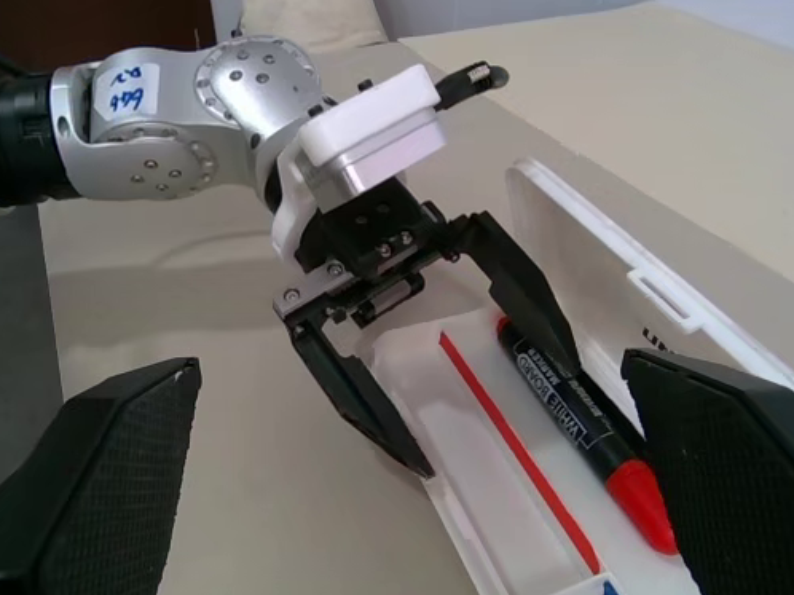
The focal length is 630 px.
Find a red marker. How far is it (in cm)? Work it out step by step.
Pixel: (627, 477)
Edges: (576, 446), (608, 421)
Size in the image = sqrt((608 - 576)**2 + (446 - 421)**2) = 41 px
Physical size ~ 1.6 cm
Distance from the camera = focal length * physical size / size in the image = 630 * 1.6 / 41 = 24.6 cm
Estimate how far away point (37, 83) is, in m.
0.272
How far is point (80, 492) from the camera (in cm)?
6.2
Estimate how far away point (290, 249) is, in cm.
25.4
